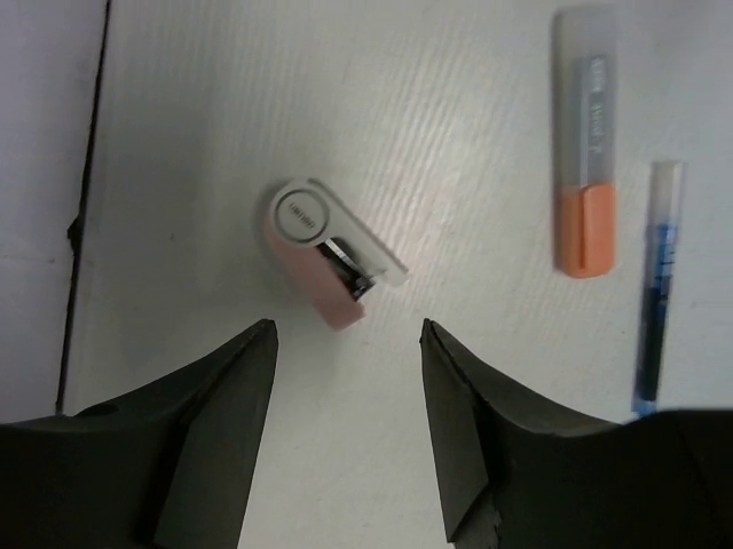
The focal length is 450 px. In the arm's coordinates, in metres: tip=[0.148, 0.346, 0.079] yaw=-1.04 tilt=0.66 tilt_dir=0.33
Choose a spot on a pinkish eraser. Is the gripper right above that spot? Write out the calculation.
Pinkish eraser: pixel (328, 259)
Where the gripper would land: (337, 295)
Gap right in the picture ≈ -0.003 m
Gap up in the picture ≈ 0.016 m
Picture right, in the arm's axes = (cos(yaw), sin(yaw)) = (cos(-1.04), sin(-1.04)) = (0.506, -0.862)
Picture up, in the arm's axes = (-sin(yaw), cos(yaw)) = (0.862, 0.506)
Move = gap right × picture right + gap up × picture up = -0.003 × (0.506, -0.862) + 0.016 × (0.862, 0.506) = (0.012, 0.011) m
New position = tip + move = (0.148, 0.346) + (0.012, 0.011) = (0.160, 0.357) m
Length of the move = √(0.012² + 0.011²) = 0.016 m
Lined up (within 0.02 m)? 0.016 < 0.02, so yes
